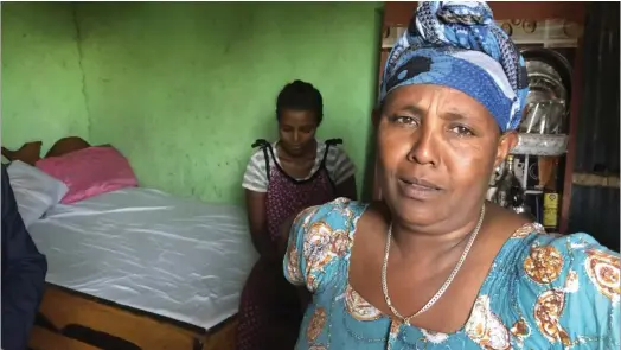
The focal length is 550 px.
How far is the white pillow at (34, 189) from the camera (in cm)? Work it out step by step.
Edges: (9, 163), (48, 209)
Actual size ≈ 28.9 cm
Size in pixels = √((48 − 9)² + (209 − 163)²) = 60 px
Distance from the camera = focal length × actual size ÷ size in pixels = 550 × 28.9 ÷ 60 = 264.9 cm
